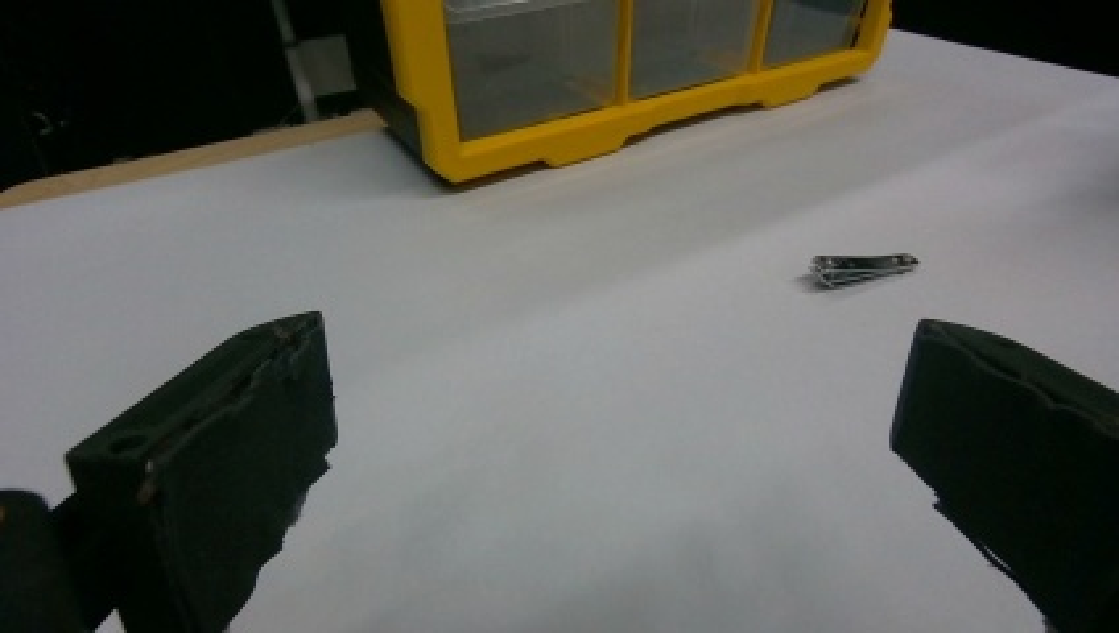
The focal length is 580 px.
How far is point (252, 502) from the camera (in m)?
0.070
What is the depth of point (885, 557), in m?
0.165
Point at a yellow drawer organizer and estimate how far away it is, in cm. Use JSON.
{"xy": [508, 83], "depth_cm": 33.1}
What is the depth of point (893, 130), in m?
0.403
